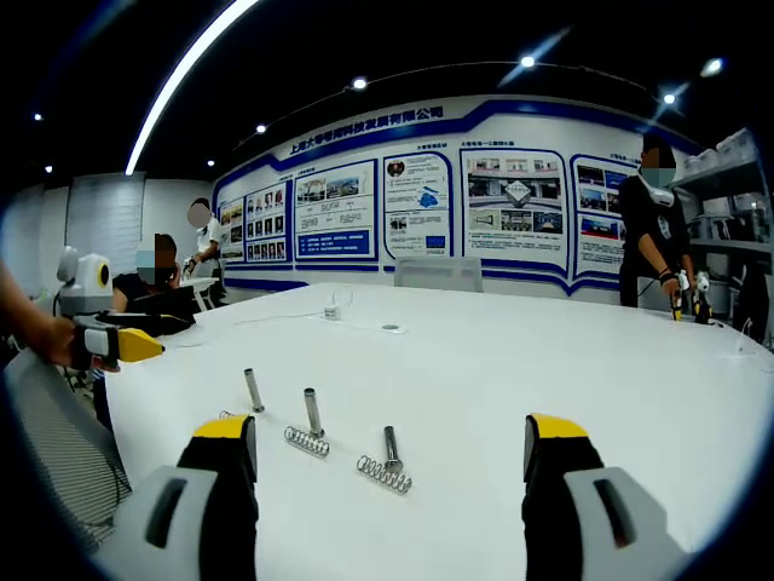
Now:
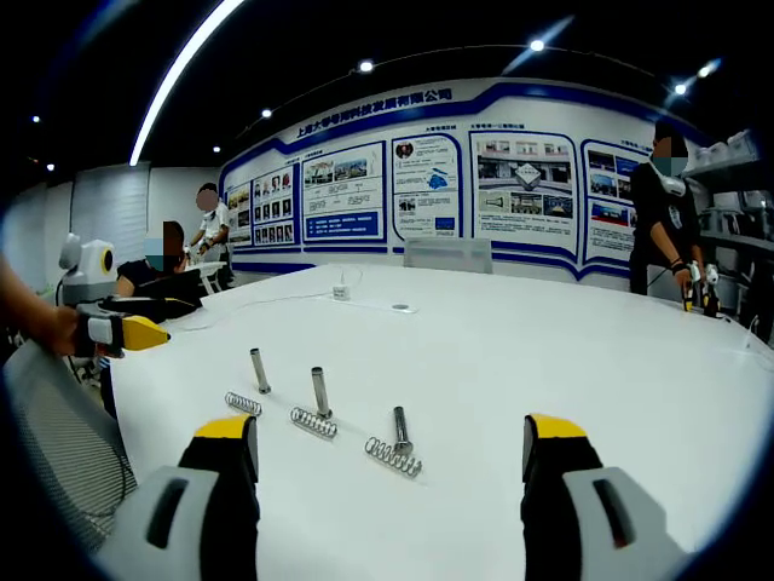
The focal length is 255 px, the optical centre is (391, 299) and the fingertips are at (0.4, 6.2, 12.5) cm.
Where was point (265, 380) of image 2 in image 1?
[259, 400]
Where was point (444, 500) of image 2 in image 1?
[434, 515]
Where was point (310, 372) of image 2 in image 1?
[302, 392]
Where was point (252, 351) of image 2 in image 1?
[246, 371]
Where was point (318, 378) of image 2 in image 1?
[311, 398]
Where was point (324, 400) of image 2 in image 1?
[317, 419]
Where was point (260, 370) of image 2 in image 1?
[254, 390]
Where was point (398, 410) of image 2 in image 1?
[388, 430]
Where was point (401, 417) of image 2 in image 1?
[392, 436]
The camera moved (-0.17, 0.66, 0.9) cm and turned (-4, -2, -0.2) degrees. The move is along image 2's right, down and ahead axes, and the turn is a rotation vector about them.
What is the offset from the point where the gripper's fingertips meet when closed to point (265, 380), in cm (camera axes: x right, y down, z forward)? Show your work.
In image 1: (259, 400)
Lens distortion: too large to triangulate
Depth: about 27.4 cm
Right of the camera: about -15.5 cm
Down from the camera: about 10.0 cm
Offset = (right, down, depth) - fingertips = (-15.5, 10.0, 27.4) - (0.4, 6.2, 12.5) = (-15.9, 3.8, 14.9) cm
Between the fingers? no
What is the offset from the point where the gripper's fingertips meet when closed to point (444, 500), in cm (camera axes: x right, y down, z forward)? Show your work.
In image 1: (434, 515)
Lens distortion: too large to triangulate
Depth: about 14.3 cm
Right of the camera: about 3.9 cm
Down from the camera: about 15.0 cm
Offset = (right, down, depth) - fingertips = (3.9, 15.0, 14.3) - (0.4, 6.2, 12.5) = (3.5, 8.8, 1.8) cm
Between the fingers? no
